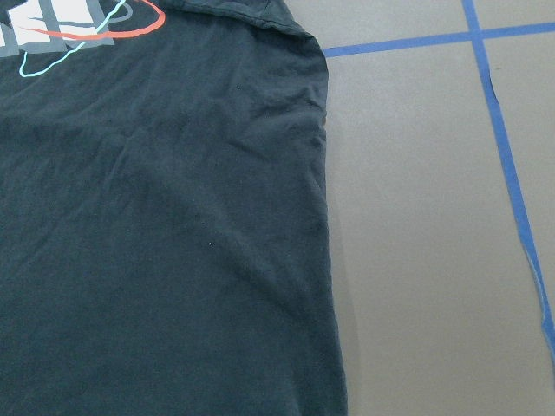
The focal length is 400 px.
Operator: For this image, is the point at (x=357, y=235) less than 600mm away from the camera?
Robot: Yes.
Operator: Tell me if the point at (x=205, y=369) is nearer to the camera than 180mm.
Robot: No.
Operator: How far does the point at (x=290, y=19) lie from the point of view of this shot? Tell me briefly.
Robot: Looks like 380mm.
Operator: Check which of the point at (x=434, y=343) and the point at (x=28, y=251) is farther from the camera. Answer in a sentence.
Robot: That's the point at (x=28, y=251).
